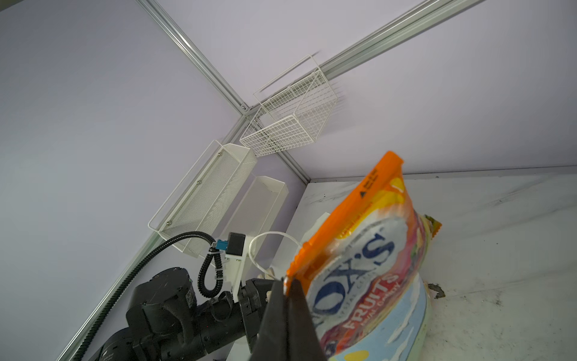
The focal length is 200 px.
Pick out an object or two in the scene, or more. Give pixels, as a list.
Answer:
- orange packet (368, 249)

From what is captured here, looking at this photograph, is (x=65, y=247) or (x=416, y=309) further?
(x=65, y=247)

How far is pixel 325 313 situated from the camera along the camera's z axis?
0.328 feet

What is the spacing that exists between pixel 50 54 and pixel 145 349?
2.191 ft

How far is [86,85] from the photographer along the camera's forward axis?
0.527 m

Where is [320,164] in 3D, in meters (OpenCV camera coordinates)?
(0.148, -0.045, 0.845)

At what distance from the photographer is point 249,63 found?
1.999 feet

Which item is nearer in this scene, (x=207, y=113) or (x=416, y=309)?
(x=416, y=309)

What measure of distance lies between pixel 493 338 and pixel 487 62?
0.436 m

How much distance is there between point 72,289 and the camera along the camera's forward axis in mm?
491

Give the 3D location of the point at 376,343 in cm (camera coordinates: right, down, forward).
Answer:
(11.1, 18.9, 24.4)

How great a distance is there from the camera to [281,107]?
65.0cm

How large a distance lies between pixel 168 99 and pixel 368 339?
739 mm

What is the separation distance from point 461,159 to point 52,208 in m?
1.006

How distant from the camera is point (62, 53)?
50.4 cm

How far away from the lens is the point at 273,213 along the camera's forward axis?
2.251ft

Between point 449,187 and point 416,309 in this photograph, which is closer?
point 416,309

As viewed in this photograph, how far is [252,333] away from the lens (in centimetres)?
26.9
